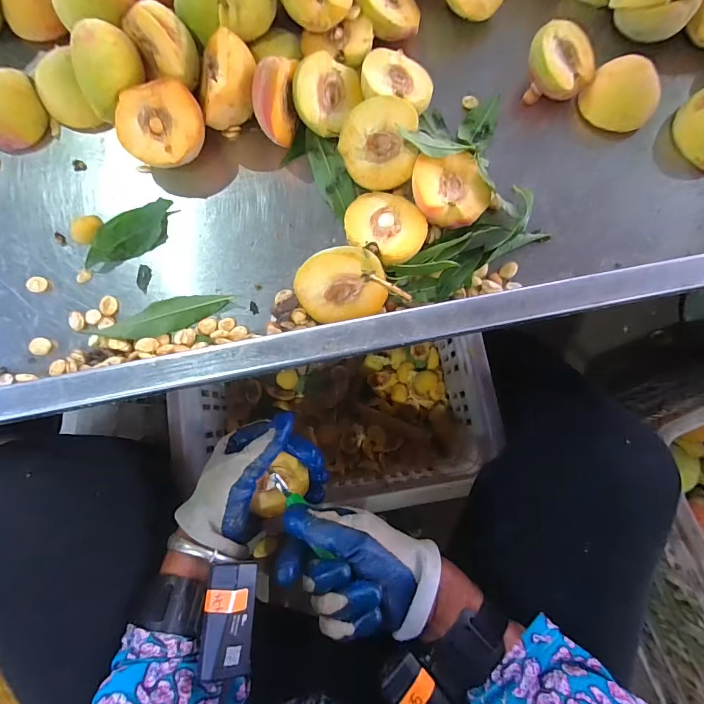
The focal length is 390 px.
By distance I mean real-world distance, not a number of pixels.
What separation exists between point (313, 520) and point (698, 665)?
1.960 ft

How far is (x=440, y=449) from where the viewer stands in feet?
1.82

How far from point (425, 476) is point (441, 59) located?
1.450 feet

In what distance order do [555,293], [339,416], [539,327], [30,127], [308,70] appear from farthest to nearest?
[539,327] → [339,416] → [30,127] → [308,70] → [555,293]

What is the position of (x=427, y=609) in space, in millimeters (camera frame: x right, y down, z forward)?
(55, 188, 284)

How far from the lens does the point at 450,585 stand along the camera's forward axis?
29.6cm

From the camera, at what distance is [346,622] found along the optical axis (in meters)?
0.28

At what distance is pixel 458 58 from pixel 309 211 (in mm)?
210

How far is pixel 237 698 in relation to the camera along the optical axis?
11.68 inches

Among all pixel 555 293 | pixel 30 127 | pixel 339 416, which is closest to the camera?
pixel 555 293

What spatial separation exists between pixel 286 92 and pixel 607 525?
1.362ft

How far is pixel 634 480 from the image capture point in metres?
0.29

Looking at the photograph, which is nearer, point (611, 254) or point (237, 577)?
point (237, 577)

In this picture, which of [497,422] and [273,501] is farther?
[497,422]

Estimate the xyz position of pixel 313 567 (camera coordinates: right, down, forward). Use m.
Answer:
(-0.029, 0.164, 0.296)

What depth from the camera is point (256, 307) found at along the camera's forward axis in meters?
0.32

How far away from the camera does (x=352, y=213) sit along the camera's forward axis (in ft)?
0.97

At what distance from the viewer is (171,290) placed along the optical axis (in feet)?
1.05

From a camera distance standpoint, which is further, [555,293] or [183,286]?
[183,286]

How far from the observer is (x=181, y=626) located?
280 millimetres

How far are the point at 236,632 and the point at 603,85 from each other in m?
0.51

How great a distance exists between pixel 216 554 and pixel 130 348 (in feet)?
0.57

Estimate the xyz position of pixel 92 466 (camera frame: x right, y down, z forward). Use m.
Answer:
(-0.201, 0.089, 0.302)
